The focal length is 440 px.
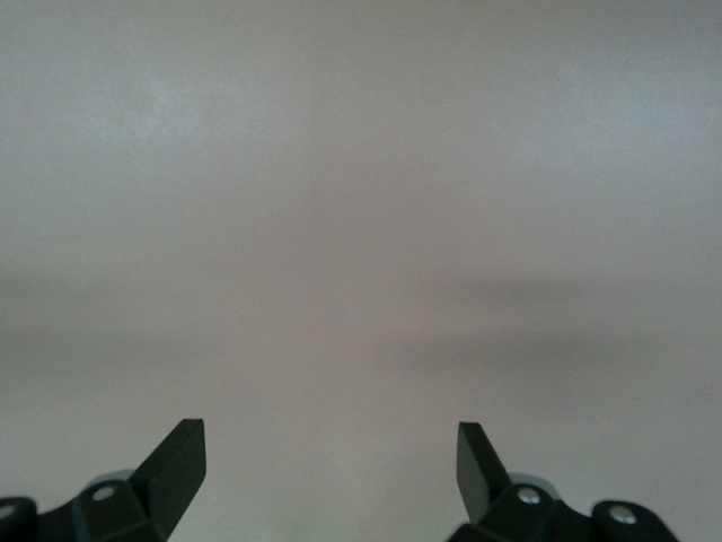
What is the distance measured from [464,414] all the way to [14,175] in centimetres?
61.0

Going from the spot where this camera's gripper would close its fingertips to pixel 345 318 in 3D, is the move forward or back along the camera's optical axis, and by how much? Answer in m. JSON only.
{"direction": "forward", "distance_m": 0.372}

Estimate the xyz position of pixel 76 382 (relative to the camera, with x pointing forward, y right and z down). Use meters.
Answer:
(0.545, -0.363, 0.138)

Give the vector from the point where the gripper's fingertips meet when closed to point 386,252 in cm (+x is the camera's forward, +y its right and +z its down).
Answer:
(35.6, 3.7, -8.4)

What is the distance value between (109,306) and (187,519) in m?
0.312

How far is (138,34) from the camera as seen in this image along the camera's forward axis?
0.464 meters

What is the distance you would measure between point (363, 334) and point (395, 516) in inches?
10.59

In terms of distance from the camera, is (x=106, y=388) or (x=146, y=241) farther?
(x=106, y=388)

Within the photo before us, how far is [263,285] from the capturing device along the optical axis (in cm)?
52.5

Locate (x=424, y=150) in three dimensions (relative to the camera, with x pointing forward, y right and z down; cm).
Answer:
(49.7, 6.9, -13.9)

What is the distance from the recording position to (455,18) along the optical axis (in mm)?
468

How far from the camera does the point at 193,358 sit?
542 mm

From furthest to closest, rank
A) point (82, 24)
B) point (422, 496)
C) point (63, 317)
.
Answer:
point (422, 496), point (63, 317), point (82, 24)

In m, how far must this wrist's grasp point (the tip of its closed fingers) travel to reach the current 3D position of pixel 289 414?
0.425

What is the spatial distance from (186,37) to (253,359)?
1.226ft

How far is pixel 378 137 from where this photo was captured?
0.492 meters

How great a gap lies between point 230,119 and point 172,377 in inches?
12.73

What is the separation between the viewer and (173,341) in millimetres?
537

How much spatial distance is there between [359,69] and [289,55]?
7.7 cm

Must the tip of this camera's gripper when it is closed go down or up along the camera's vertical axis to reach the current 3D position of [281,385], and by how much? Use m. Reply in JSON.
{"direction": "down", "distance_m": 0.083}

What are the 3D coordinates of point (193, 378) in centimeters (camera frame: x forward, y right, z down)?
(54.8, -21.5, 13.4)

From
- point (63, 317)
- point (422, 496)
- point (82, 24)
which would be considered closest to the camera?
point (82, 24)

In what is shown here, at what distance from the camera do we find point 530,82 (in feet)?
1.588

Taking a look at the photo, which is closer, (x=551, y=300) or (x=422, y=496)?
(x=551, y=300)

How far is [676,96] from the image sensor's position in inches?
19.32

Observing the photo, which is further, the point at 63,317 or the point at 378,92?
the point at 63,317

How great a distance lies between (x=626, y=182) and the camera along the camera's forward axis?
1.671 ft
